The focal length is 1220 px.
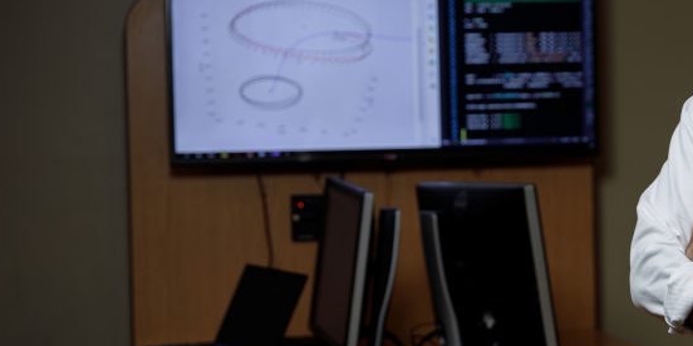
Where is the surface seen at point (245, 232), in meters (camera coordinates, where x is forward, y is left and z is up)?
(3.19, 0.26, -0.15)

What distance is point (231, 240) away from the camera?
126 inches

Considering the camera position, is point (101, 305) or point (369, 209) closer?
point (369, 209)

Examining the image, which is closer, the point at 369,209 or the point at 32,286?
the point at 369,209

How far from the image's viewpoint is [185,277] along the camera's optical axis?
10.5ft

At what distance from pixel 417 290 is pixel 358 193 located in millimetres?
615

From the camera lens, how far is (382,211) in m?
2.78

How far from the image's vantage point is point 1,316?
3241 mm

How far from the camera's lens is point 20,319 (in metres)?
3.25

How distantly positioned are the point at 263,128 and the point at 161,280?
0.47 meters

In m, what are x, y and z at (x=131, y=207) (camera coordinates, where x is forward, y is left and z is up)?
(3.16, 0.55, -0.09)

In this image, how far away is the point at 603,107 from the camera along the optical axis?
336 cm

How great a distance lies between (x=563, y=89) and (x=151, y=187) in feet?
3.63

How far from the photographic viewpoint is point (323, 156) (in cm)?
314

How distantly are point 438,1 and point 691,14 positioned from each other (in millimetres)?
761

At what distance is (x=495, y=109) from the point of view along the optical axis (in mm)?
3182

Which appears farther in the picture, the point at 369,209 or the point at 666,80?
the point at 666,80

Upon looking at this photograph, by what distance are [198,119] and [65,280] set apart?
573 millimetres

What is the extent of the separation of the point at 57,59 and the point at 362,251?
1.06 meters

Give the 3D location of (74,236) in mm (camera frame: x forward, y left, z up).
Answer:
(3244, 713, -165)

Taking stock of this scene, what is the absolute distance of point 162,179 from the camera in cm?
316
